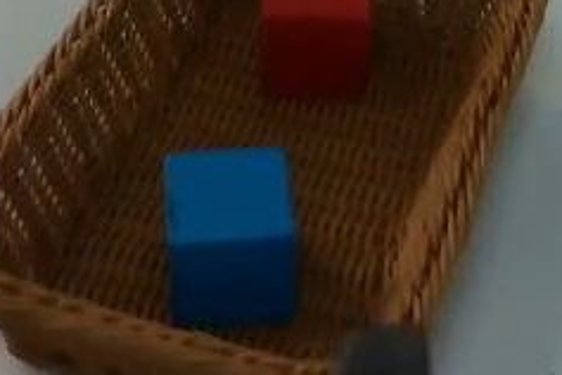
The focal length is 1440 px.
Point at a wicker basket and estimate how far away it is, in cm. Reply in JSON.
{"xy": [43, 233], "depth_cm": 60.4}
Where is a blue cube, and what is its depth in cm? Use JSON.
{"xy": [233, 238], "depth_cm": 54.8}
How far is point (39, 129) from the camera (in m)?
0.601
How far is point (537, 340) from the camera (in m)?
0.598
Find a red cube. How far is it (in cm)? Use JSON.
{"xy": [316, 24], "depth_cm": 65.9}
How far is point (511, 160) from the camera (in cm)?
68.0
